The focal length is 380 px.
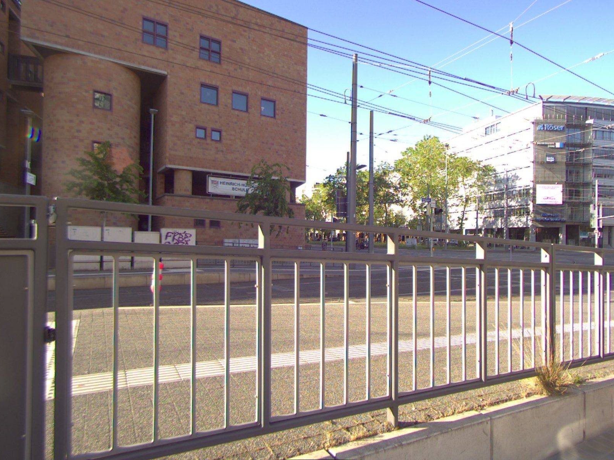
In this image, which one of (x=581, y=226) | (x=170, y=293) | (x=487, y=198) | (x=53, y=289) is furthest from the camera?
(x=487, y=198)

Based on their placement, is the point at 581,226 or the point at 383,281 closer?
the point at 383,281

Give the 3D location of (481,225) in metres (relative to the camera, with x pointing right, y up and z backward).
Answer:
(36.01, 0.79, -76.71)

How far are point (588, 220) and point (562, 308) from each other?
7142 centimetres

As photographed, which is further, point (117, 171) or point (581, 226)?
point (581, 226)

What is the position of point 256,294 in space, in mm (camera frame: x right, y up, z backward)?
(-1168, -1462, -8877)

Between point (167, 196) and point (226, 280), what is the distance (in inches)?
745

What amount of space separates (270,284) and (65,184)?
16.8m

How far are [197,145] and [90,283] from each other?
21319 mm

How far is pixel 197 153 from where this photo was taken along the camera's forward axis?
96.9ft

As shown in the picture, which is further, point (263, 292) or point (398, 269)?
point (398, 269)

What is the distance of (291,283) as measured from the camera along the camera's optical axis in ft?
36.0

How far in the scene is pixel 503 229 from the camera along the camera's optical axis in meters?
65.4

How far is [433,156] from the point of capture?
212ft

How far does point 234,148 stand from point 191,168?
3.81 m

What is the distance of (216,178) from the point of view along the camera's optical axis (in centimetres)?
3052

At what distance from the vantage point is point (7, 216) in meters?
29.6

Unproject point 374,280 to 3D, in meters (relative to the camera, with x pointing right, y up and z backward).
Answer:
(2.11, -1.52, -11.69)

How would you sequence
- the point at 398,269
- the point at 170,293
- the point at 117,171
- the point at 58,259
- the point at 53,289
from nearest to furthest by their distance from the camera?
1. the point at 170,293
2. the point at 53,289
3. the point at 58,259
4. the point at 398,269
5. the point at 117,171

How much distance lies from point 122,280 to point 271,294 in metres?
4.31

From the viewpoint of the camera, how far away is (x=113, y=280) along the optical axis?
1012 cm

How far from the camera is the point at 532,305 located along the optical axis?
6380mm

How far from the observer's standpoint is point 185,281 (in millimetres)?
10901
